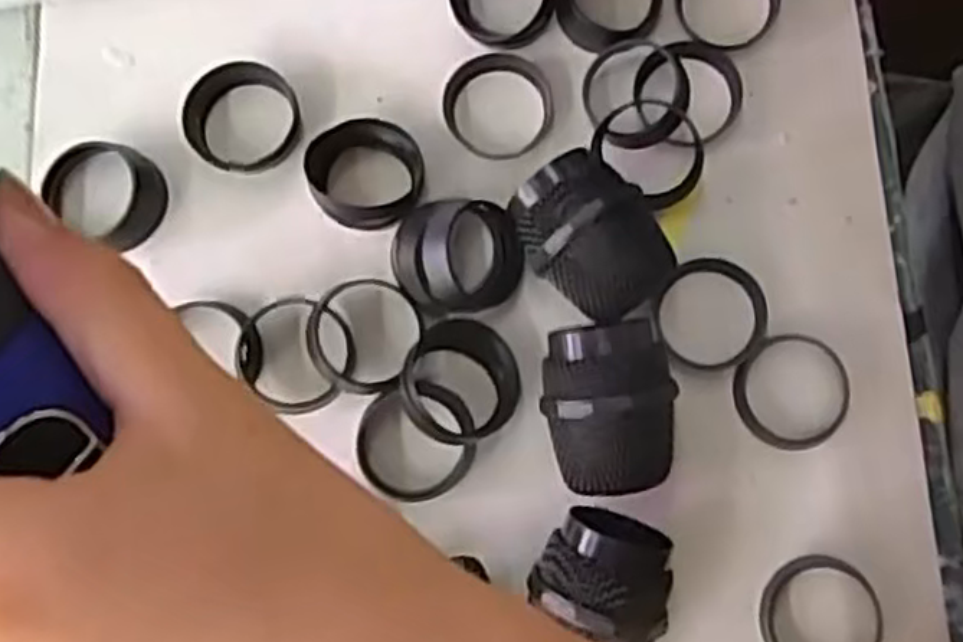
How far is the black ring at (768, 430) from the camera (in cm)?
38.1
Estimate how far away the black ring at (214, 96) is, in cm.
40.2
